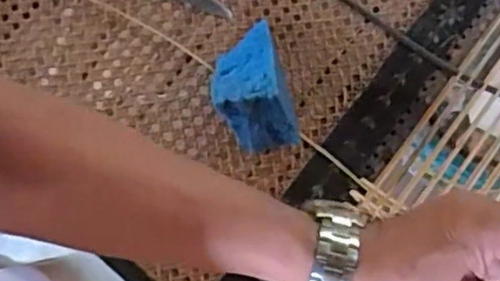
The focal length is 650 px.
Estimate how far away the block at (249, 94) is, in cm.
53.9
